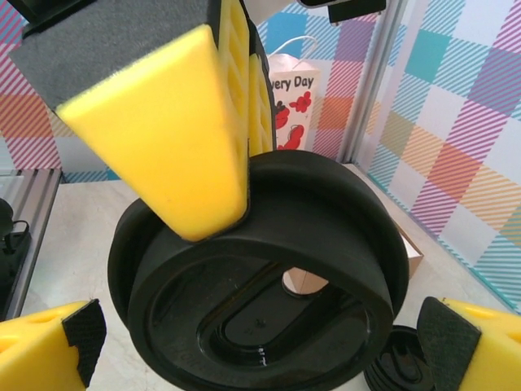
Relative to the camera, the lid at pixel (400, 368) sits at a depth of 37 cm.
Getting the TCP in line with the lid at pixel (400, 368) takes 16 cm to the right and 27 cm down.
